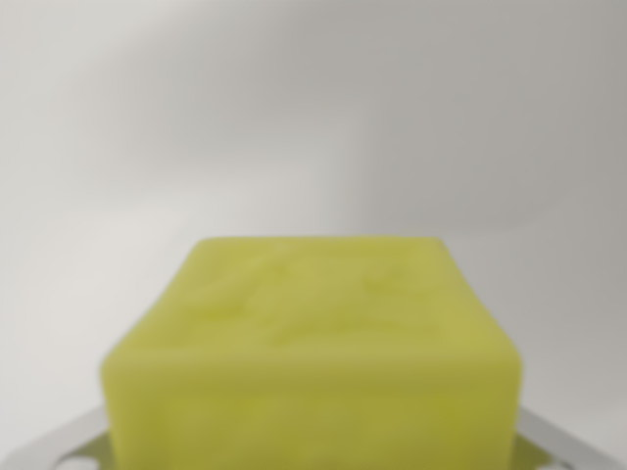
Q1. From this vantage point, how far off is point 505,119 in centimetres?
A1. 17.0

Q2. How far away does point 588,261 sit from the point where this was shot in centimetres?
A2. 18.7

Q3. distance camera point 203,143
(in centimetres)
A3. 17.1

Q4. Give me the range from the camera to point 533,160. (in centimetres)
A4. 17.5

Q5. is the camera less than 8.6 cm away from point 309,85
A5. nope

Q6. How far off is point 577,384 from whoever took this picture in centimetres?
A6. 20.2

